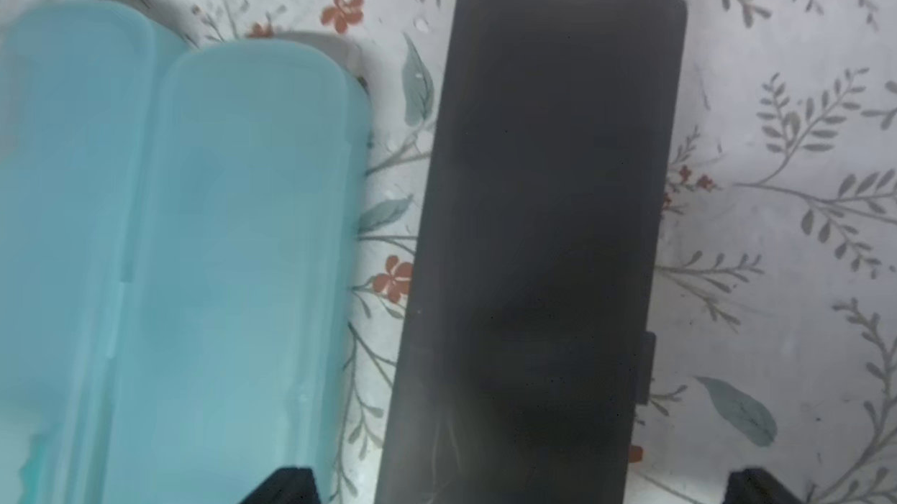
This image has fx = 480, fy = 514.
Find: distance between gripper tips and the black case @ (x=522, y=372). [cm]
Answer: 4.6 cm
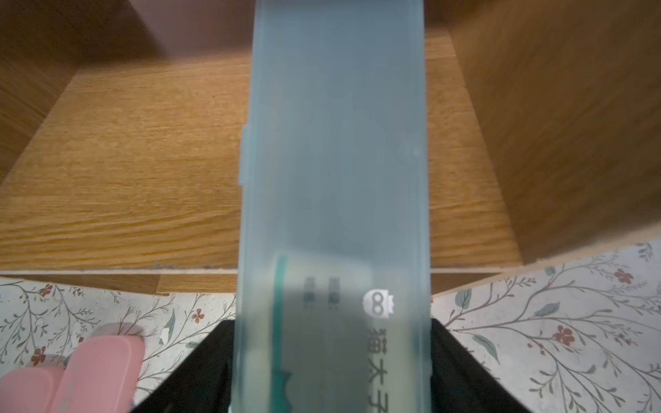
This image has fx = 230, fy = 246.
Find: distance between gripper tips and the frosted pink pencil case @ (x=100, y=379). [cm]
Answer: 31.5 cm
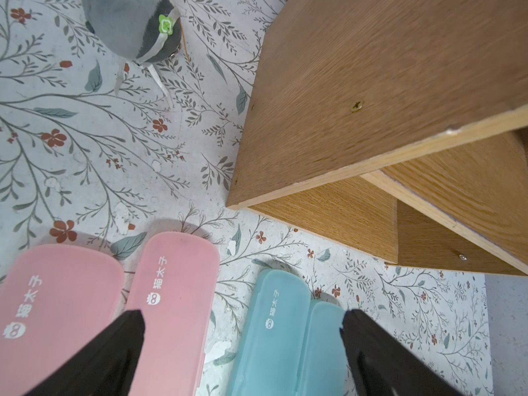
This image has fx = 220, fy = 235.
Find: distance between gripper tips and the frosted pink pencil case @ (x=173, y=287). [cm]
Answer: 12.4 cm
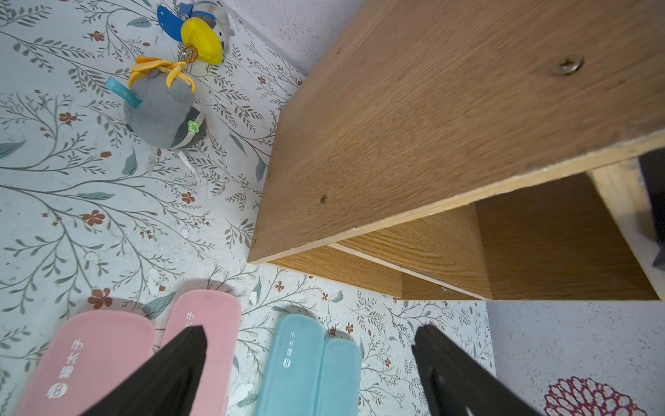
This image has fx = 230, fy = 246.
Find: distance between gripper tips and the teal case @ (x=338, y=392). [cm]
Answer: 31.0 cm
